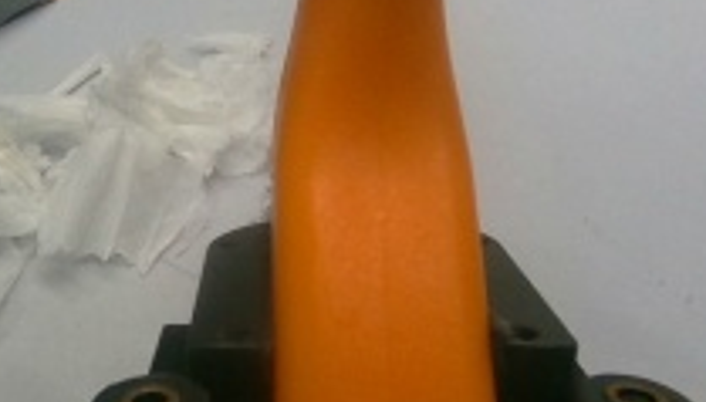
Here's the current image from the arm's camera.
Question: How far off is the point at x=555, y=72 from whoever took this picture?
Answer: 31.4 cm

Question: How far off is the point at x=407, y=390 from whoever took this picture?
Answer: 7.3 cm

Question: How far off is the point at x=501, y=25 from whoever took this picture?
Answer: 34.2 cm

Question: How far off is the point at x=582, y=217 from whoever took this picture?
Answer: 25.7 cm

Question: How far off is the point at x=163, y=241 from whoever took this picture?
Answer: 26.3 cm

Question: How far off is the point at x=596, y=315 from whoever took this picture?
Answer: 22.8 cm

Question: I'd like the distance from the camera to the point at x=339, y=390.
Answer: 7.2 cm

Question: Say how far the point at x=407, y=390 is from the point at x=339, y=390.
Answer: 0.7 cm

